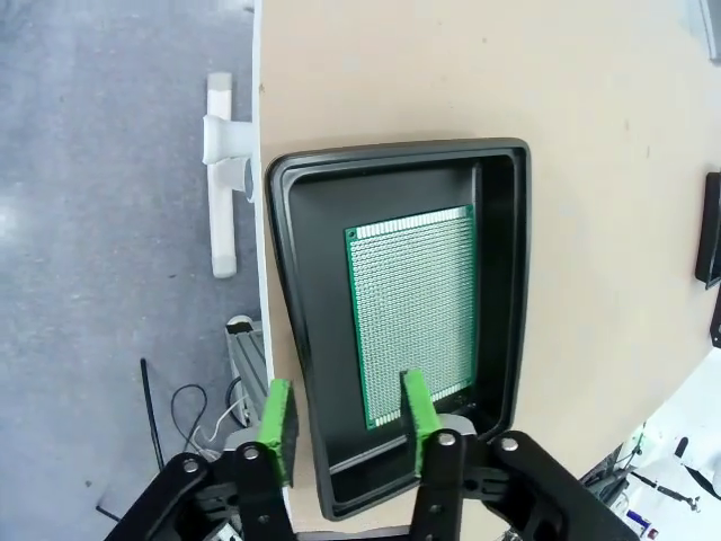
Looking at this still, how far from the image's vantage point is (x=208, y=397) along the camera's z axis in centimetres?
112.2

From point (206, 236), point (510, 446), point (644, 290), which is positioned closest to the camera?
point (510, 446)

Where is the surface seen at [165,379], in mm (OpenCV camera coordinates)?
(-558, 299, 1046)

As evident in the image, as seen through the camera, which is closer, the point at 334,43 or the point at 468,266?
the point at 334,43

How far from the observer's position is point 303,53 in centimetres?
16.0

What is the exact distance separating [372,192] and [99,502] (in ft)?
4.748

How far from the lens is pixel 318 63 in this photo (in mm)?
164

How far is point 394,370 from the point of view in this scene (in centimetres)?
22.5

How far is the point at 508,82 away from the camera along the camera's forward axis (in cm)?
21.7

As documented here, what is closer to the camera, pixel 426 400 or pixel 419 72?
pixel 426 400

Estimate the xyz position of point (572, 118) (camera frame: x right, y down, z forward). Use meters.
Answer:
(0.154, -0.113, 0.253)

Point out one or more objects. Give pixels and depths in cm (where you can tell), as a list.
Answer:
- shallow black plastic tray (316, 337)
- thin green circuit board (415, 316): 22.2 cm

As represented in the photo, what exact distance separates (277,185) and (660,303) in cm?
50.1

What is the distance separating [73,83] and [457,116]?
101.0cm

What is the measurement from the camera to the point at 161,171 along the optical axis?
92.0cm

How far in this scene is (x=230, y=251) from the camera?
41.21 inches

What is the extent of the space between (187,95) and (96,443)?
103.6 cm

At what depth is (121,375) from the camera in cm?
98.1
